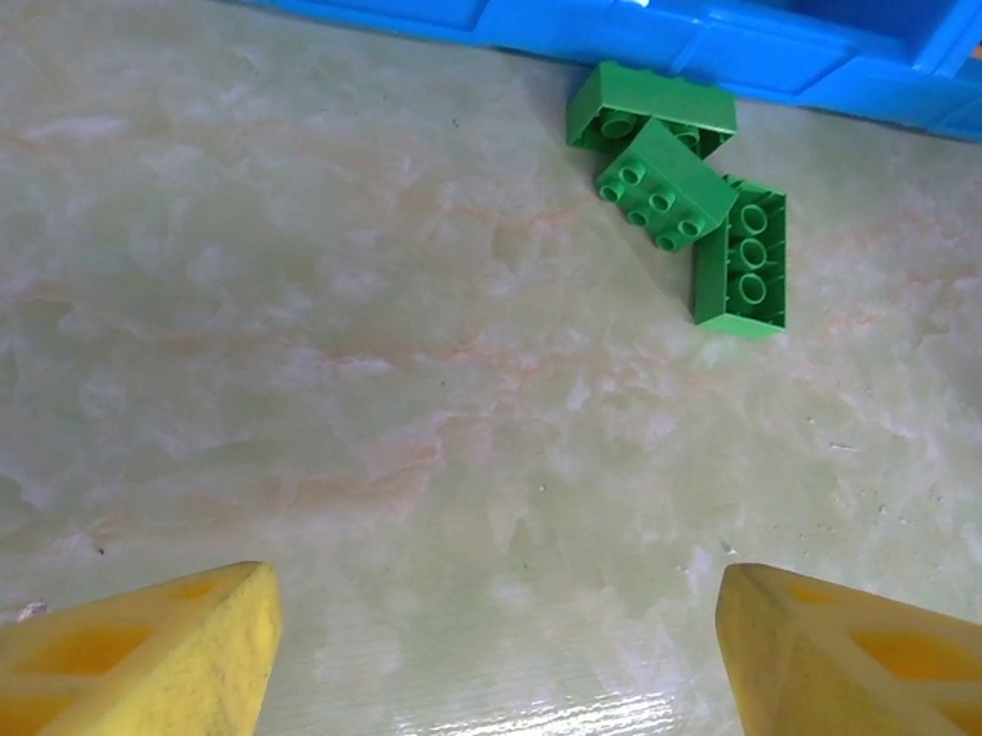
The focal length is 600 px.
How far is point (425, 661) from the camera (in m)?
0.203
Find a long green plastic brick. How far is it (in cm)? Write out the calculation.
Pixel: (619, 98)
Endpoints: (572, 99), (734, 134)
Apparent span = √((734 − 572)² + (134 − 99)²) = 166 px
Actual span ≈ 6.9 cm
Distance = focal length × actual span ÷ apparent span = 600 × 6.9 ÷ 166 = 24.9 cm
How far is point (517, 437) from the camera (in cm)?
22.8
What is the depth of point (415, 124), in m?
0.239
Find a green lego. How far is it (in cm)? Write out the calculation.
Pixel: (741, 259)
Endpoints: (740, 180), (740, 335)
Apparent span = 335 − 180 = 155 px
Actual span ≈ 6.7 cm
Distance = focal length × actual span ÷ apparent span = 600 × 6.7 ÷ 155 = 25.9 cm
